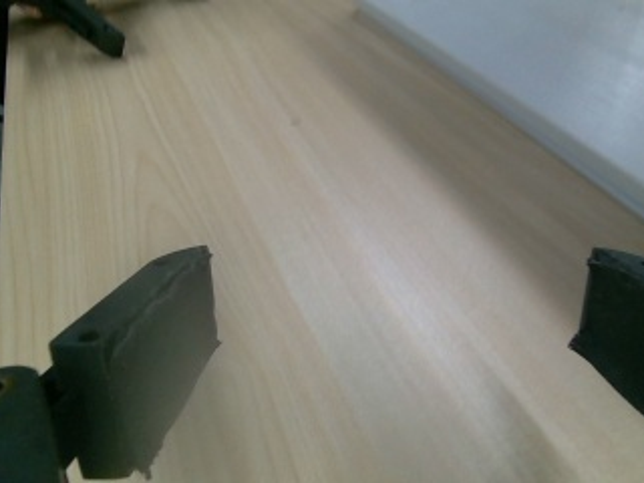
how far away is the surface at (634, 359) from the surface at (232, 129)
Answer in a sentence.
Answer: They're about 21 cm apart.
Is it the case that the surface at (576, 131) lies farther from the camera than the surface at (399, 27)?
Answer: no
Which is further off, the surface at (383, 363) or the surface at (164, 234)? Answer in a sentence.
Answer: The surface at (164, 234) is more distant.
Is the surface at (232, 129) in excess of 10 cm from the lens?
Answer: yes
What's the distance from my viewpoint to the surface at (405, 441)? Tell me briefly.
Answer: Close to 13 cm.
